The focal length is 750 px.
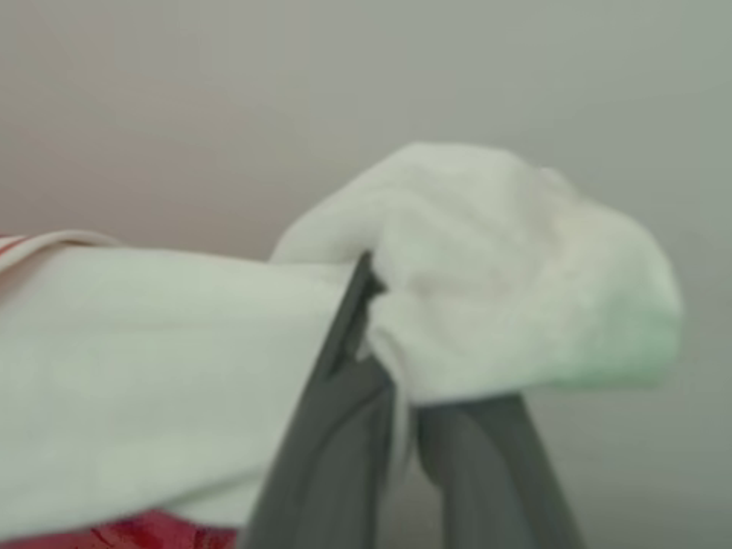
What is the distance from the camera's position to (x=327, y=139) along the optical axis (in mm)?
297

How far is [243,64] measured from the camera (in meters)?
0.281

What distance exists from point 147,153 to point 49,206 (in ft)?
0.194

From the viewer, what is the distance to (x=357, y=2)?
260mm

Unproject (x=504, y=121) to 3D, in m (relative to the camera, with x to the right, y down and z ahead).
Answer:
(0.053, -0.059, 0.281)

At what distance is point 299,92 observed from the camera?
285 mm

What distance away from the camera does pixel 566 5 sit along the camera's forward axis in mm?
250

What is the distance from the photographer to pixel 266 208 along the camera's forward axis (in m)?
0.321

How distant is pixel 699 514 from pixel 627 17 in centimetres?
29.0

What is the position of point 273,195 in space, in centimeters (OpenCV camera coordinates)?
(-3.9, -3.4, 31.7)

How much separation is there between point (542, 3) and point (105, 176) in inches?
7.63

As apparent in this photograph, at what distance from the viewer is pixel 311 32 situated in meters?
0.270

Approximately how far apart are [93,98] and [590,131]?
0.646ft

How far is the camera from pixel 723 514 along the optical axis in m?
0.407

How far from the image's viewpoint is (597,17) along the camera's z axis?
0.252 metres

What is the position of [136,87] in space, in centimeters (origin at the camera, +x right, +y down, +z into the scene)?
(-9.0, -7.4, 29.4)

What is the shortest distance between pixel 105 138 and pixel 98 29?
4.7 cm

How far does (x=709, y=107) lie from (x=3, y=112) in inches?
11.05
